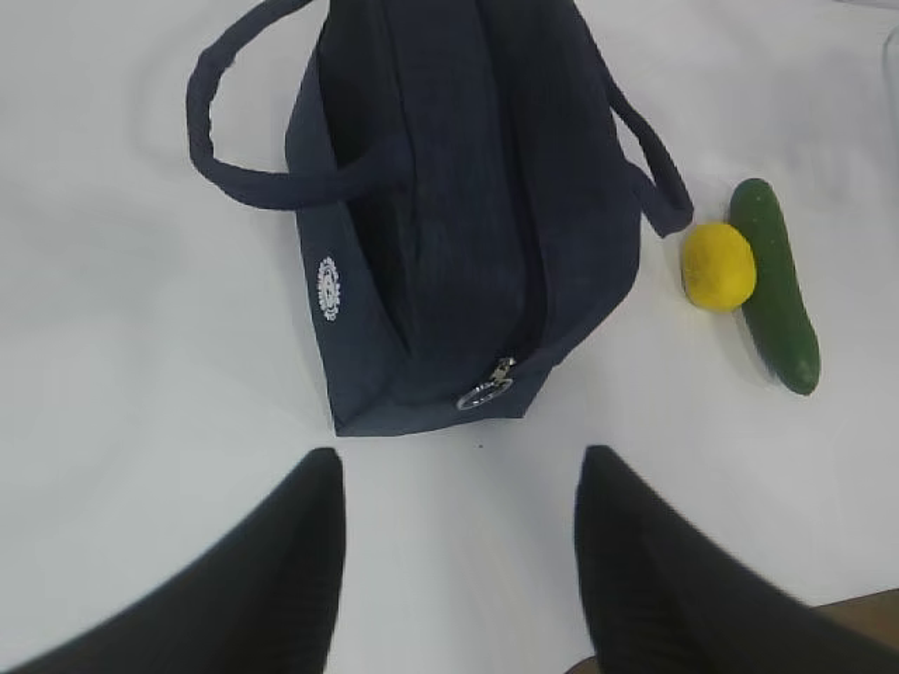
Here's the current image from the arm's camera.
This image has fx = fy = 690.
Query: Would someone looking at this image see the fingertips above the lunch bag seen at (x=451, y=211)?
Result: No.
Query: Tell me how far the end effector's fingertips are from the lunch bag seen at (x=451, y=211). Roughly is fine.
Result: I estimate 7 in.
